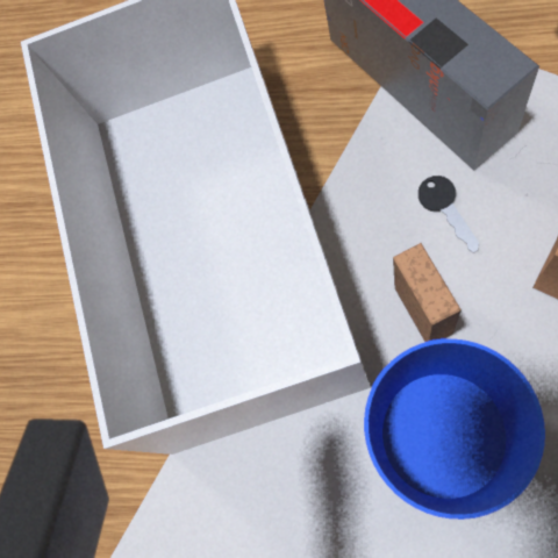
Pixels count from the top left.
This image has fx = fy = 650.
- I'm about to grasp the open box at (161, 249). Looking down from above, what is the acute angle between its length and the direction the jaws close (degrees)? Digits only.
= 71
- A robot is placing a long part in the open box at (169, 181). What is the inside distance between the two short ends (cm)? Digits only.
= 18.8
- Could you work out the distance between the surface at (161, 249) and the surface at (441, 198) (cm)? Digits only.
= 14.7
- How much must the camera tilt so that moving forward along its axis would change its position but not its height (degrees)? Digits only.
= 70
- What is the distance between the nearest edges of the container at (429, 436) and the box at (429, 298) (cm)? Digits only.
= 0.9
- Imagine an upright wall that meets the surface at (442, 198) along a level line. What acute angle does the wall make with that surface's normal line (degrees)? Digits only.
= 0
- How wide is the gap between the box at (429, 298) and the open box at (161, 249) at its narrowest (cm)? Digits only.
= 2.7
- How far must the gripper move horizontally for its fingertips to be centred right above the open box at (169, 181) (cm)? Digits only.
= 14.1
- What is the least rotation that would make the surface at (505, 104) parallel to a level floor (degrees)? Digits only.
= 89
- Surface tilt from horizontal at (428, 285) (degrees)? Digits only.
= 0
